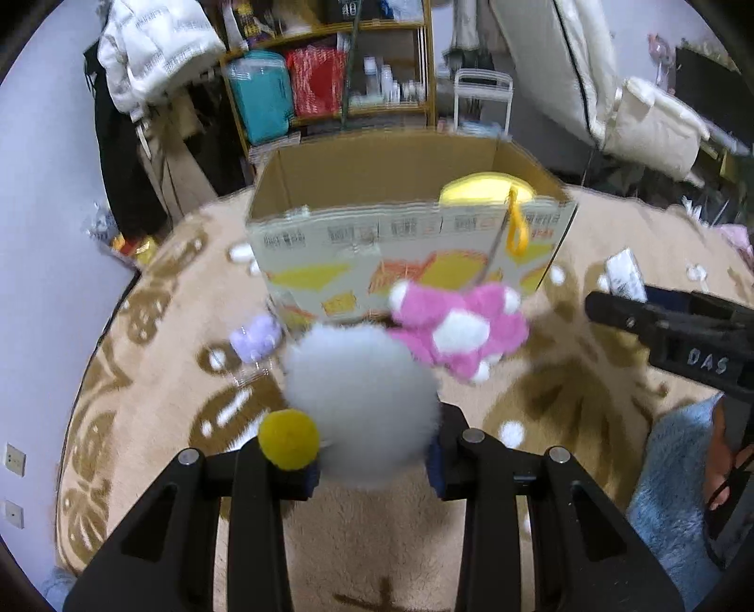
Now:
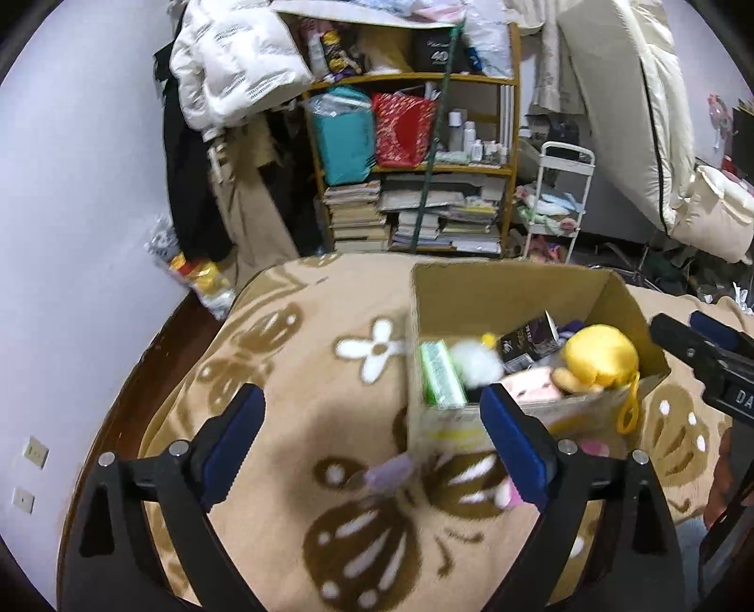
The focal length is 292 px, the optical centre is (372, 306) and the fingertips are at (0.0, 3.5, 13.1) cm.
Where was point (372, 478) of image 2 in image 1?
[237, 341]
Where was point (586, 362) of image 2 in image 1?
[462, 196]
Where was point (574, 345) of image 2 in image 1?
[451, 189]
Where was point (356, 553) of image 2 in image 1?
[233, 441]
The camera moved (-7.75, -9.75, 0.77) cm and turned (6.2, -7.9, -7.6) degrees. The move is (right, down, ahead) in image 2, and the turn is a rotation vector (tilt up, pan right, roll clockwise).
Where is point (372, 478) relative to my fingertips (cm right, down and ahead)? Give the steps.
In image 1: (237, 341)
Lens distortion: too large to triangulate
Depth ≈ 19.9 cm
Right of the camera ≈ 0.0 cm
Down from the camera ≈ 13.4 cm
Offset = (right, down, depth) - fingertips = (0.0, 13.4, 19.9) - (0.0, 3.5, 13.1) = (0.0, 9.9, 6.8) cm
Between the fingers? no
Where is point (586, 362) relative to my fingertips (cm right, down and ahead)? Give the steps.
In image 1: (462, 196)
Lens distortion: too large to triangulate
Depth ≈ 19.9 cm
Right of the camera ≈ 18.5 cm
Down from the camera ≈ 4.8 cm
Offset = (right, down, depth) - fingertips = (18.5, 4.8, 19.9) - (0.0, 3.5, 13.1) = (18.5, 1.3, 6.8) cm
Between the fingers? no
